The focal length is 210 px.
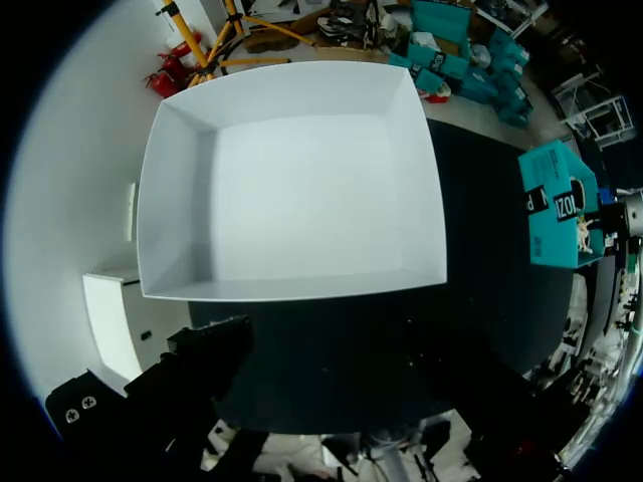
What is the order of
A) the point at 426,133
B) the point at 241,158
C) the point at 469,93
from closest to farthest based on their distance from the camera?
1. the point at 426,133
2. the point at 241,158
3. the point at 469,93

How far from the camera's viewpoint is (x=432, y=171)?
215mm

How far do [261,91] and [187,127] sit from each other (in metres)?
0.164

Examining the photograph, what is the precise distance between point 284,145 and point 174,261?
273 millimetres

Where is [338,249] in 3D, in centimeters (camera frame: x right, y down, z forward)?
(1.7, 0.3, 34.3)

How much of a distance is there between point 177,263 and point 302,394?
33.5cm

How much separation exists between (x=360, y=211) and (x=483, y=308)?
34.1cm

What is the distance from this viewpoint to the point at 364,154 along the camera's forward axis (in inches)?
13.45

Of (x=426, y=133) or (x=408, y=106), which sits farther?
(x=408, y=106)

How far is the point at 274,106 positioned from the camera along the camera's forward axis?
0.299 meters

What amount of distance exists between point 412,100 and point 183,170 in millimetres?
382

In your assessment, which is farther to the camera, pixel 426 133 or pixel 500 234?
pixel 500 234

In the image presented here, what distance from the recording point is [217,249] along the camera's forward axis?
33.7 centimetres

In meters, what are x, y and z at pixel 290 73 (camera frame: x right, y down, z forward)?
(-0.051, -0.243, 0.220)

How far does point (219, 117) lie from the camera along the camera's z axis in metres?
0.296

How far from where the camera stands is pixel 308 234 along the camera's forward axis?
13.43 inches

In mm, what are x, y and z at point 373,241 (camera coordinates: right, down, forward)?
(75, -10, 345)

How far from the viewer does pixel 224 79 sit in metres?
0.204

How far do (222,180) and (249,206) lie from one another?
7.7 centimetres

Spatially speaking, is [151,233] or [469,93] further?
[469,93]

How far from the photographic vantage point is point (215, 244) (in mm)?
337

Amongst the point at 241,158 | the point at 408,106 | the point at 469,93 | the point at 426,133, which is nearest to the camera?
the point at 426,133

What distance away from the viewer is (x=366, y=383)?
13.69 inches
